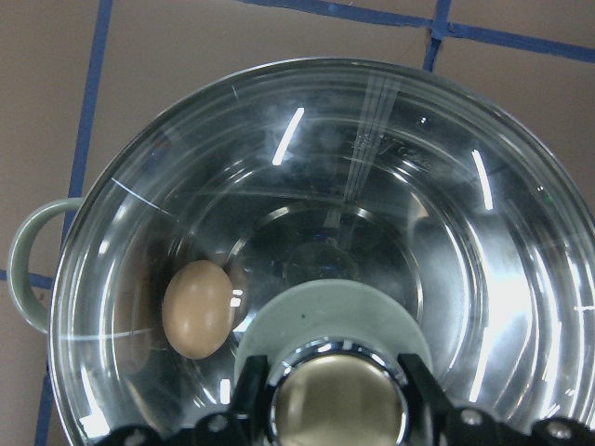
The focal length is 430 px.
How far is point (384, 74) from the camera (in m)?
0.19
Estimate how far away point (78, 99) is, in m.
0.32
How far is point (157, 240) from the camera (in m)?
0.23
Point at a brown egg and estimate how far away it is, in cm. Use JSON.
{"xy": [197, 310], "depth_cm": 25.0}
